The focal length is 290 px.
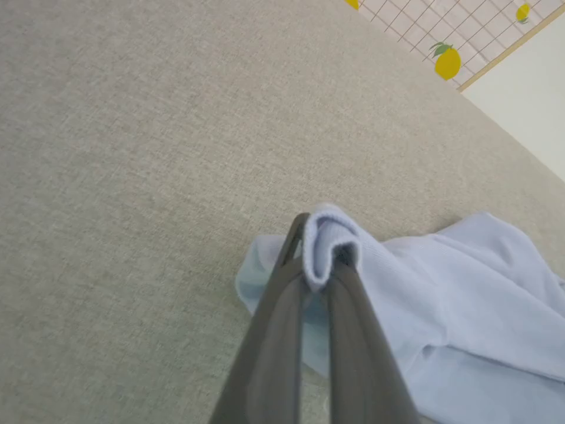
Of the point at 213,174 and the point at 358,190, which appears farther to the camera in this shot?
the point at 358,190

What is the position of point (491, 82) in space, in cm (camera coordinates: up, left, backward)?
(47.9, -77.0, -96.2)

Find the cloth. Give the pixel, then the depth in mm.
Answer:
(489, 306), 190 mm

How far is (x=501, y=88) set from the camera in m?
0.968

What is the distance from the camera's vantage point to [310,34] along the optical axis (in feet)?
0.870

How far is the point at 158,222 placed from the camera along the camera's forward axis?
0.522 ft

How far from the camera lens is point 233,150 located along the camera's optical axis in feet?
0.615

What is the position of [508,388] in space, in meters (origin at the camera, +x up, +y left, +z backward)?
(-0.128, -0.161, -0.190)

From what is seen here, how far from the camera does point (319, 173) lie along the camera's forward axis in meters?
0.208

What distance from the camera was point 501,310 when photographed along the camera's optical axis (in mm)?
192

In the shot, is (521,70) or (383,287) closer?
(383,287)

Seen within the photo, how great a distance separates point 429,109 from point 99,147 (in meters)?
0.321

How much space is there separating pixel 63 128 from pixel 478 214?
0.303 meters

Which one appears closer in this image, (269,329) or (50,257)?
(269,329)

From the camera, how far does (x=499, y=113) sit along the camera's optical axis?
104.5cm

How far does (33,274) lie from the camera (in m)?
0.135

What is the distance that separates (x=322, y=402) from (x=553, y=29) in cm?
121.4

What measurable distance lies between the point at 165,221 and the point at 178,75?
0.100 meters
